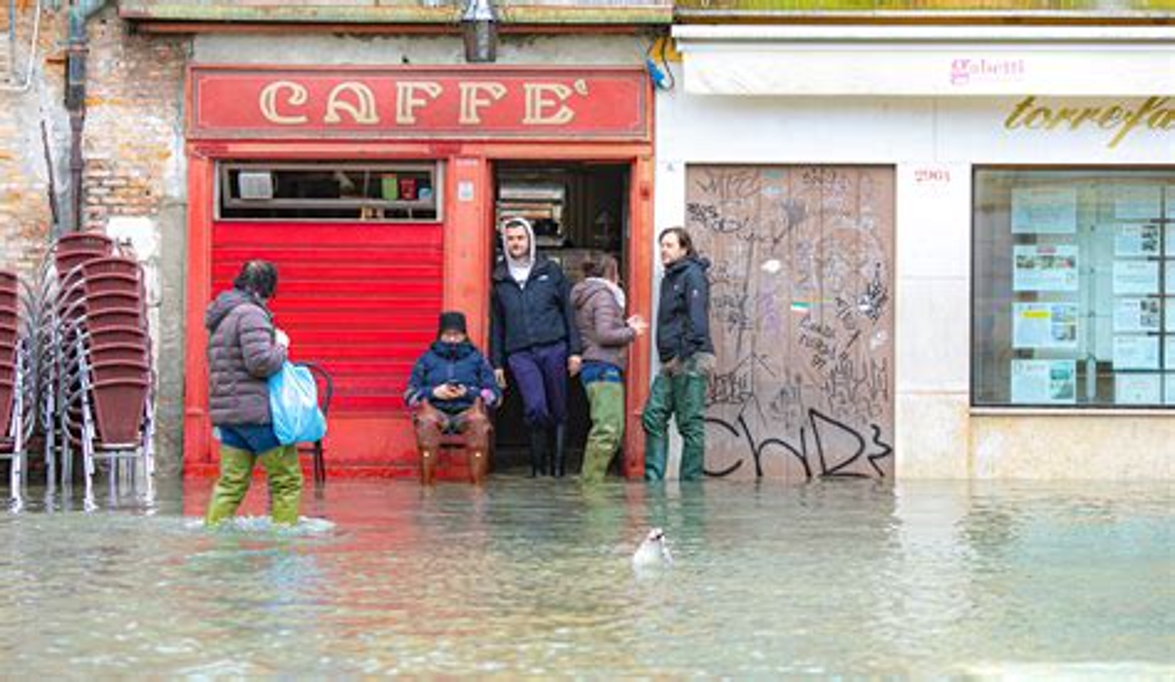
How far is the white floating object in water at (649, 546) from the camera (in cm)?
1156.2
